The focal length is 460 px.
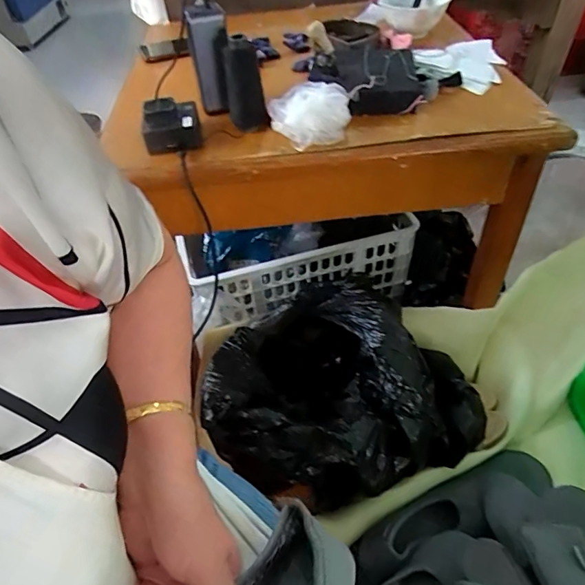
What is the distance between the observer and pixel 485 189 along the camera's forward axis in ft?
2.044

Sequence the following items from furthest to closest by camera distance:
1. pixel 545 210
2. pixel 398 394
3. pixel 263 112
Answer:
pixel 545 210 → pixel 398 394 → pixel 263 112

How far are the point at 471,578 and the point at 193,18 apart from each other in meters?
0.795

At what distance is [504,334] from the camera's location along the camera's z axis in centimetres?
100.3

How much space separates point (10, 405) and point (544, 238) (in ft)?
4.137

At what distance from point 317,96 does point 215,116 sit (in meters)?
0.170

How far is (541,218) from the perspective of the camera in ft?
3.864

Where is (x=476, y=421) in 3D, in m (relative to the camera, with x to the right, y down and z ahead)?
(0.293, 0.205, 0.728)

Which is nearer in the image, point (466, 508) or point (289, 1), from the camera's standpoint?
point (466, 508)

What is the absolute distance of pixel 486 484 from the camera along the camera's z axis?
728mm

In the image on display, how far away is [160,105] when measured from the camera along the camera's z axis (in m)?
0.603

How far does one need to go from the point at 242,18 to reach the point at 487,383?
3.063 feet

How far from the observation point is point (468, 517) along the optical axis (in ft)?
2.298

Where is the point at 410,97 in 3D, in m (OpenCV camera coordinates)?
(0.157, -0.260, 0.610)

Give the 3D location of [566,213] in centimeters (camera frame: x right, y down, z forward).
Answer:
(70.4, -20.2, 117.7)

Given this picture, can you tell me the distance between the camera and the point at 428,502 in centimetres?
71.9

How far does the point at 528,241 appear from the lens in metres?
1.188

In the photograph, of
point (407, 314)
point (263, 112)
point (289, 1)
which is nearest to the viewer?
point (263, 112)

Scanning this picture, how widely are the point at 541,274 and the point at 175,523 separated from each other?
980 mm

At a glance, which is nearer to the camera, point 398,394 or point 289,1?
point 398,394

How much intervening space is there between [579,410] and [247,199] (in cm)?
76.4

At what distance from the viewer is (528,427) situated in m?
0.908

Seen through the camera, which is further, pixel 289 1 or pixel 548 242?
pixel 548 242
